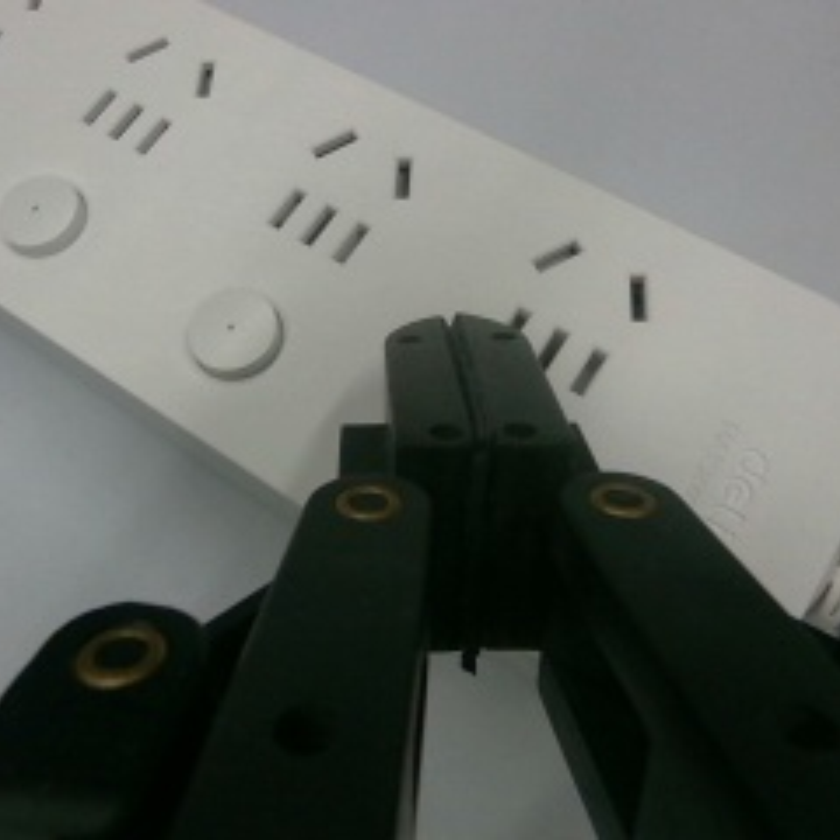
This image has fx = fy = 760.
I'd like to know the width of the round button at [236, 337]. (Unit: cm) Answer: 1.5
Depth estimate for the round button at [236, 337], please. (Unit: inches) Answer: 4.6
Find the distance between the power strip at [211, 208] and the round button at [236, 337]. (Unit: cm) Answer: 2.5
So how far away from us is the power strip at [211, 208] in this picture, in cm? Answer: 12.5
